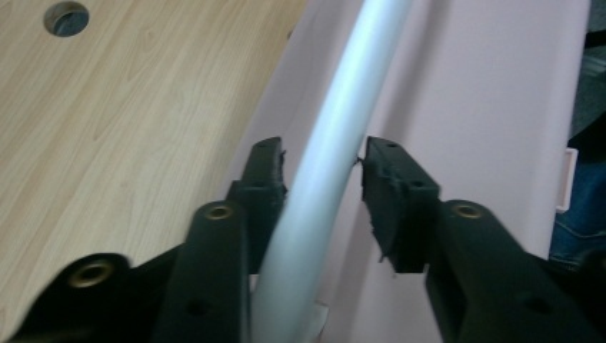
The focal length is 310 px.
Measured from the camera, is the point at [480, 80] farther than the point at [37, 85]? Write 1 for yes and 0 for no. 0
Along the viewing direction, how far away is the white carry handle at [336, 142], in centimeters? Reply in plain English. The camera is 9.8 centimeters from the white carry handle at [336, 142].
Distance from camera: which is greater, the point at [63, 262] or the point at [452, 182]? Reply in plain English. The more distant is the point at [63, 262].
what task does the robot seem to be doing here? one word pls Grasping
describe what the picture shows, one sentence A smooth white bar sits between two black fingers with brass-colored fasteners, with a pale pink plastic container and a light wood-grain surface behind it.
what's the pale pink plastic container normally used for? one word Storage
